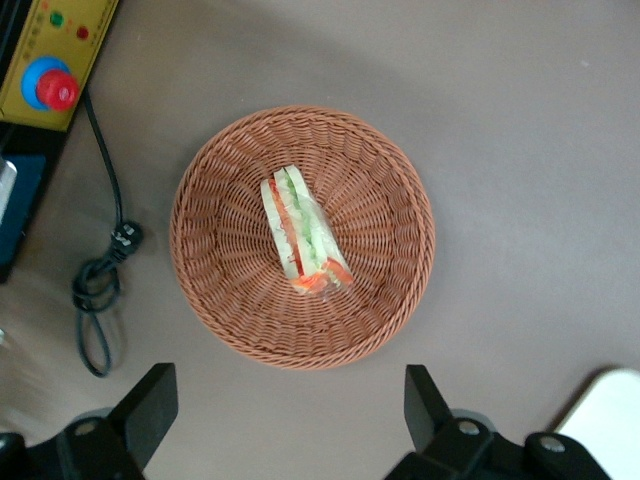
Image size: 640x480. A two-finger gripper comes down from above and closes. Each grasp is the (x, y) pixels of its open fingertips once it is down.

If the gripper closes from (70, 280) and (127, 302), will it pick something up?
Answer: Yes

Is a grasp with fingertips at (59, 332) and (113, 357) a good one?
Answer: No

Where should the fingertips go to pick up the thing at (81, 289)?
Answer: [[80, 263], [121, 306]]

